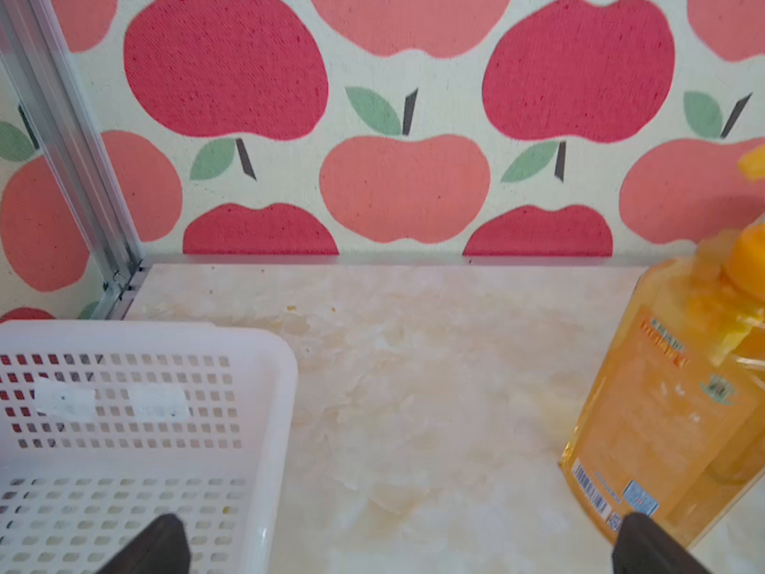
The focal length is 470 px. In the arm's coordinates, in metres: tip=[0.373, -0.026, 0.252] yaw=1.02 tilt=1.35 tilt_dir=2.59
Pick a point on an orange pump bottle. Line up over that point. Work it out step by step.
Orange pump bottle: at (727, 361)
Where the gripper would land: below the picture
Gap right in the picture ≈ 0.145 m
Gap up in the picture ≈ 0.097 m
Picture right, in the arm's axes = (cos(yaw), sin(yaw)) = (cos(1.02), sin(1.02)) = (0.523, 0.852)
Picture up, in the arm's axes = (-sin(yaw), cos(yaw)) = (-0.852, 0.523)
Move = gap right × picture right + gap up × picture up = 0.145 × (0.523, 0.852) + 0.097 × (-0.852, 0.523) = (-0.007, 0.174) m
Target = tip + move = (0.373, -0.026) + (-0.007, 0.174) = (0.366, 0.148) m
Distance to move = √((-0.007)² + 0.174²) = 0.174 m
Lined up before the move (within 0.02 m)? 0.174 ≥ 0.02, so no
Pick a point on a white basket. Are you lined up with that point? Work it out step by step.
White basket: at (6, 447)
Where the gripper would land: below the picture
Gap right in the picture ≈ -0.280 m
Gap up in the picture ≈ 0.143 m
Picture right, in the arm's axes = (cos(yaw), sin(yaw)) = (cos(1.02), sin(1.02)) = (0.523, 0.852)
Picture up, in the arm's axes = (-sin(yaw), cos(yaw)) = (-0.852, 0.523)
Move = gap right × picture right + gap up × picture up = -0.280 × (0.523, 0.852) + 0.143 × (-0.852, 0.523) = (-0.268, -0.164) m
Target = tip + move = (0.373, -0.026) + (-0.268, -0.164) = (0.105, -0.190) m
Distance to move = √((-0.268)² + (-0.164)²) = 0.314 m
Lined up (within 0.02 m)? 0.314 ≥ 0.02, so no
